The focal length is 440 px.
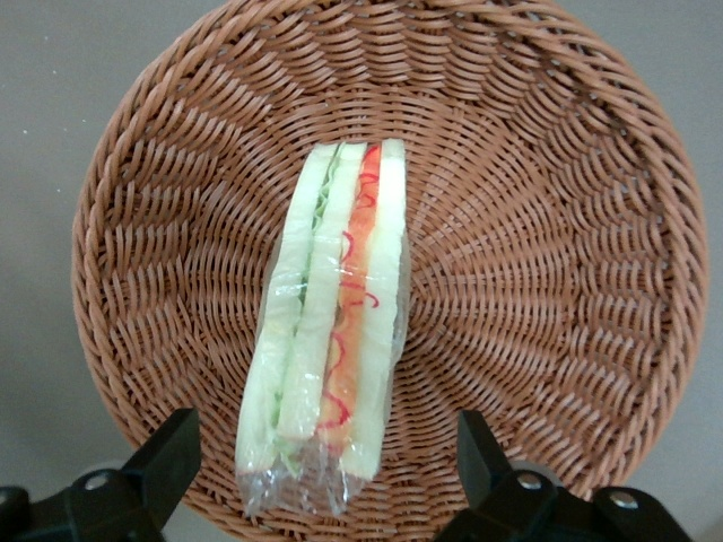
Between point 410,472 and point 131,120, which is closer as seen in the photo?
point 131,120

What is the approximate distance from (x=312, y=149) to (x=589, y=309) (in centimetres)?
16.9

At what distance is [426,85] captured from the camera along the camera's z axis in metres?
0.22

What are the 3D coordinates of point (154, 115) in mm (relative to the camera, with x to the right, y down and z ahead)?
(-95, -73, 196)

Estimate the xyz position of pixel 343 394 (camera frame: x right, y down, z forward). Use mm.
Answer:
(-7, 39, 145)

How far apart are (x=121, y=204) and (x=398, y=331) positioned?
5.76 inches

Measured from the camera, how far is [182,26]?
0.774ft

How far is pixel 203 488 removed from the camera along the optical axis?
236mm

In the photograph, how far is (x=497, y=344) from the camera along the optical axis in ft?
0.80

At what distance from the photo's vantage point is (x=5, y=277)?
0.27 meters

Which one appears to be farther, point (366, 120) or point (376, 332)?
point (366, 120)

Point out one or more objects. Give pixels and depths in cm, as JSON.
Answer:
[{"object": "sandwich", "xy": [329, 322], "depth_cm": 15.7}]

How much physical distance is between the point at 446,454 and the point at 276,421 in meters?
0.16

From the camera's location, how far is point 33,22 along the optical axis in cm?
24.0

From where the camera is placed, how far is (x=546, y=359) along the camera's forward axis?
24.4 cm

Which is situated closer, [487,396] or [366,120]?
[366,120]

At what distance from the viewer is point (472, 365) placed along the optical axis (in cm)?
24.8

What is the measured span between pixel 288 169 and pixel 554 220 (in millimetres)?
142
